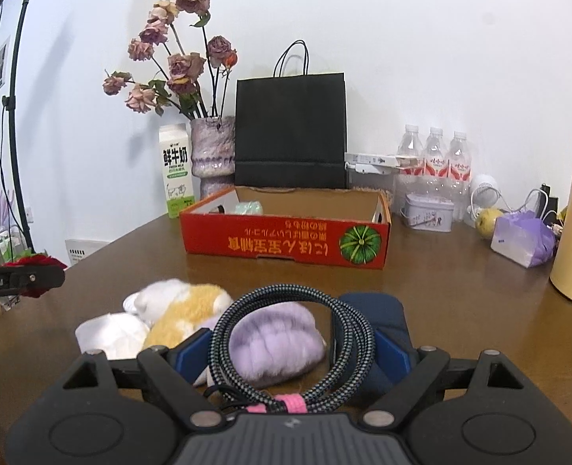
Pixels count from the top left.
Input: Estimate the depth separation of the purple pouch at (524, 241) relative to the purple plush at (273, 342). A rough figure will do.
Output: How much farther the purple pouch at (524, 241) is than the purple plush at (273, 342) from the camera: 211 millimetres.
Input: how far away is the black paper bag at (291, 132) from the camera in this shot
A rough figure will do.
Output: The camera is separated from the black paper bag at (291, 132) by 624 millimetres.
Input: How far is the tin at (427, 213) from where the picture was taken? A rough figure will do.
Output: The tin at (427, 213) has a depth from the camera of 573 millimetres.
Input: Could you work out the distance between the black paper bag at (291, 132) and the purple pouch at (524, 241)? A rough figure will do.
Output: From the black paper bag at (291, 132) to the purple pouch at (524, 241) it is 522 millimetres.
